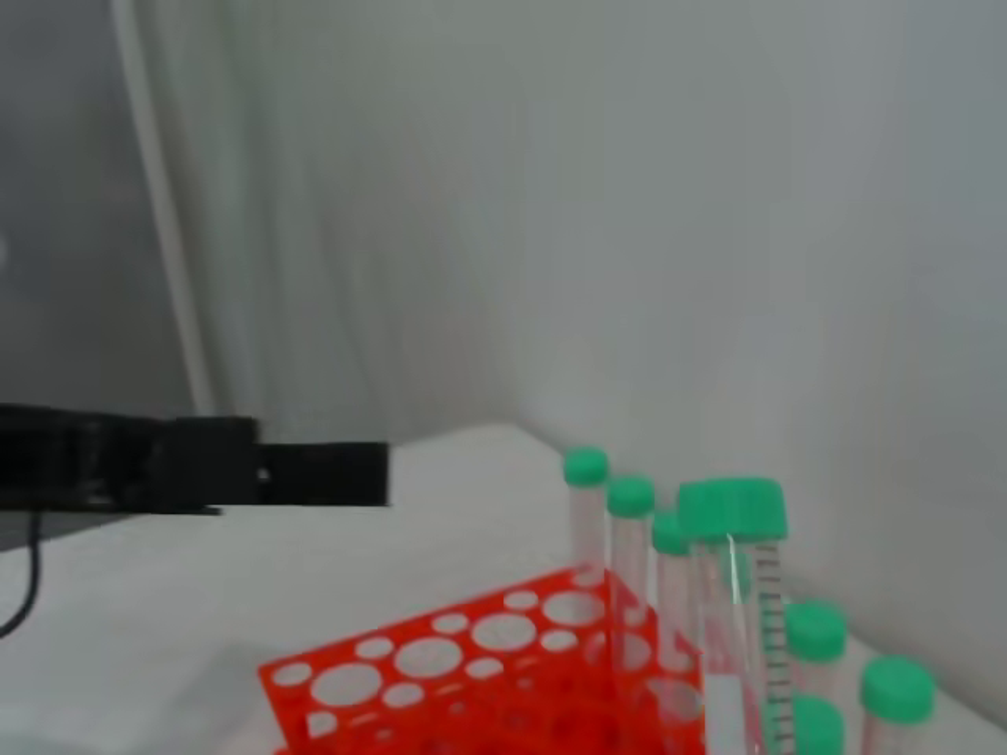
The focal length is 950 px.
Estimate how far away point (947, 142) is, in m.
0.406
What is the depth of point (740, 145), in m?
0.502
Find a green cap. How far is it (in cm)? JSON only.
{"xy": [897, 685], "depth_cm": 28.3}
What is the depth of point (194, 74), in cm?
125.9
